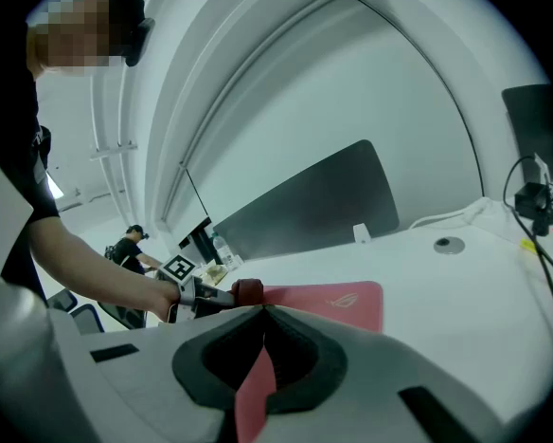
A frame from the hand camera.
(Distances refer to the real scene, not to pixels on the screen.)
the point at column 297, row 269 to the point at column 290, row 240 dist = 5.1 inches
lens-to-point at column 297, row 269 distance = 16.1 inches
camera range gap the point at column 295, row 139 over the point at column 263, row 198 = 5.4 inches
the point at column 246, row 220 camera depth = 23.5 inches
the point at column 186, row 241 depth estimate = 86.6 inches
